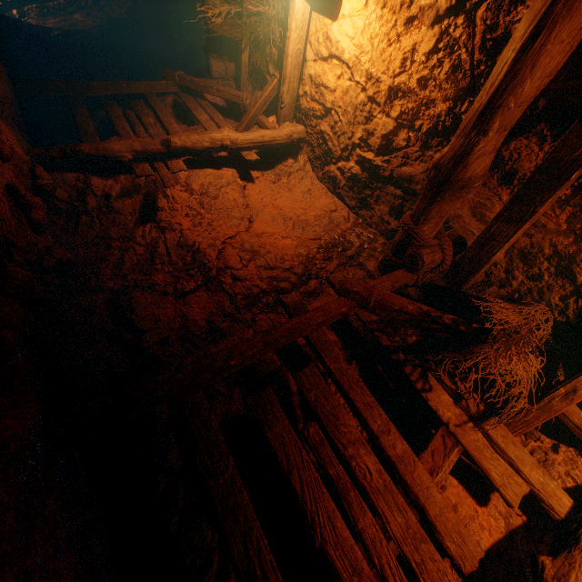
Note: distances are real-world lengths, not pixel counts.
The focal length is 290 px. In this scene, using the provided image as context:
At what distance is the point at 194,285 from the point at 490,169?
12.1 ft

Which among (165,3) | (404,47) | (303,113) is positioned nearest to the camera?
(404,47)

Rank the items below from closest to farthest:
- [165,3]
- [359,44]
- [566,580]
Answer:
[566,580], [359,44], [165,3]

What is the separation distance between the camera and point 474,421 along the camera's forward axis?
275 centimetres

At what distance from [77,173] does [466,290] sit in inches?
215

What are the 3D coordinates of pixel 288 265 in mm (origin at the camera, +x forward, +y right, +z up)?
(4133, -32, 355)

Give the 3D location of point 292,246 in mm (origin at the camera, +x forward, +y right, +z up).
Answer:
(4422, 21, 670)

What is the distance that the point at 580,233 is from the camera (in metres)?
2.79

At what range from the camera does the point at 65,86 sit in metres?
5.32

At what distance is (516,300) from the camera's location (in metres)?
3.42

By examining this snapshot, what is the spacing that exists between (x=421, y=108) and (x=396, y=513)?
411 cm

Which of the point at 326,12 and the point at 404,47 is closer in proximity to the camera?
the point at 404,47

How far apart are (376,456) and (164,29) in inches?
507

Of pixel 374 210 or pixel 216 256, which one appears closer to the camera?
pixel 216 256

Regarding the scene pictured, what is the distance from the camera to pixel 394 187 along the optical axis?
4.36 m

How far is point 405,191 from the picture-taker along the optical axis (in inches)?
167

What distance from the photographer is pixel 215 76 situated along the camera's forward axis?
21.1 ft

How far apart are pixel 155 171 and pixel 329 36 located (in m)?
3.41

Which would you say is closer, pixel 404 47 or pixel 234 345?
pixel 234 345

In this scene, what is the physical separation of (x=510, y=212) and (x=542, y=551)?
9.60 ft

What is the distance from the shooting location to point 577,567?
1.92m

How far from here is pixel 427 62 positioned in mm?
3248

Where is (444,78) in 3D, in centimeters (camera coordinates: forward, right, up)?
(314, 165, 229)
